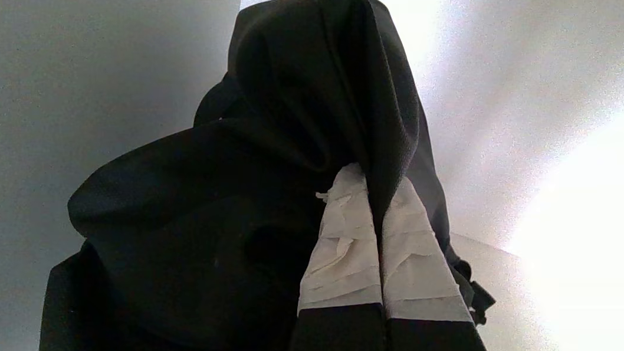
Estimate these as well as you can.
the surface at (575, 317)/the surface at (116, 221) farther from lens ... the surface at (575, 317)
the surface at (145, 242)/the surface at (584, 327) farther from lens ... the surface at (584, 327)
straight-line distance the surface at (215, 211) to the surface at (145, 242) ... 2.4 cm
